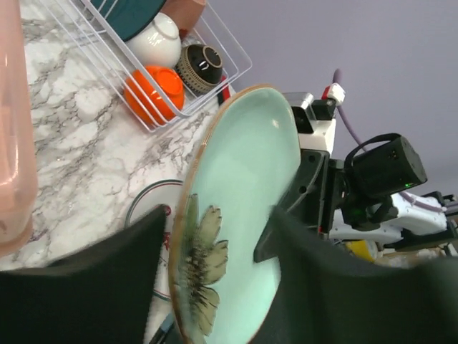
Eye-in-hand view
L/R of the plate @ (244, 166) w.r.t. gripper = Right
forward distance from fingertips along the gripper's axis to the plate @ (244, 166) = 60 millimeters
